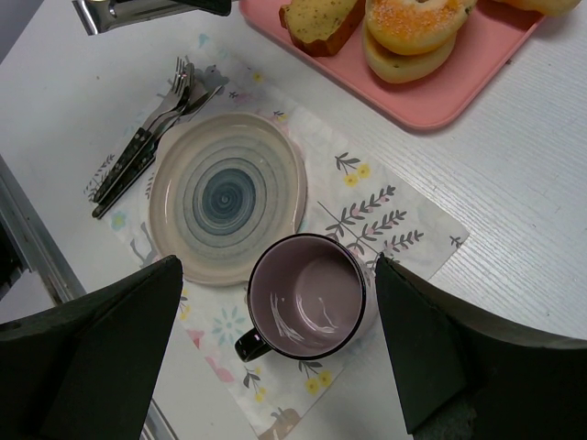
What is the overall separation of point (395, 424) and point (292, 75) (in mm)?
355

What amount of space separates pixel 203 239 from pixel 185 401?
0.168 metres

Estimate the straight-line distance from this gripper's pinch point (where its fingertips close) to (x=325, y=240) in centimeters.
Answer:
11.1

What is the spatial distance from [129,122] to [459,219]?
42.3 centimetres

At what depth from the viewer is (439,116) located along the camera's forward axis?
1.063 ft

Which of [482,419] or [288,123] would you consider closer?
[482,419]

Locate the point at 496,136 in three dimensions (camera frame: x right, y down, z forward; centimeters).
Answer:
(17.4, -7.7, 30.6)

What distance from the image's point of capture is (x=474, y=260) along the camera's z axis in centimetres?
29.4

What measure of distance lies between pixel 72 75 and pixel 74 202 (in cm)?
21.3

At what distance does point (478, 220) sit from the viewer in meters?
0.298

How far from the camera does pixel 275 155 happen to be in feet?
1.225

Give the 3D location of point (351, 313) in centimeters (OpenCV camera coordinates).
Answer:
(5.1, 7.7, 31.5)

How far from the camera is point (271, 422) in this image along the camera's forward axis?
13.00 inches

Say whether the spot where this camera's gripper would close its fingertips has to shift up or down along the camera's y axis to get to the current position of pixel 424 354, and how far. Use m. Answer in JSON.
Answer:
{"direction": "down", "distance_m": 0.020}

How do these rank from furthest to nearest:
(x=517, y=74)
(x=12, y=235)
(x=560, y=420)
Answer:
(x=12, y=235) > (x=517, y=74) > (x=560, y=420)

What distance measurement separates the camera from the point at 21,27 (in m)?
0.648

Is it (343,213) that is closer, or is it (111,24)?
(111,24)

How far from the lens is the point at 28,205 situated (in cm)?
53.2

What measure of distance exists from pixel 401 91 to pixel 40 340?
1.147ft

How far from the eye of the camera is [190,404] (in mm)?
367

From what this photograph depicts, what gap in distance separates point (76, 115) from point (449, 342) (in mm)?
604

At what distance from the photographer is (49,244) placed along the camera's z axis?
497mm

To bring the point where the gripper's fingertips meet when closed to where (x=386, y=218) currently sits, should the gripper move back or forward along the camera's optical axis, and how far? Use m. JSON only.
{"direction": "forward", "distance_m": 0.177}

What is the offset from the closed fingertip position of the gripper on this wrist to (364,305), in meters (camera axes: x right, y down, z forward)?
(0.053, 0.037, 0.088)

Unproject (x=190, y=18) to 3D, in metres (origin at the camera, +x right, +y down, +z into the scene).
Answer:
(-0.138, -0.276, 0.474)

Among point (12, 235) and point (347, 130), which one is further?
point (12, 235)

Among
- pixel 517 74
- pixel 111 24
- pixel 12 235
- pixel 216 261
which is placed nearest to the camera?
pixel 111 24
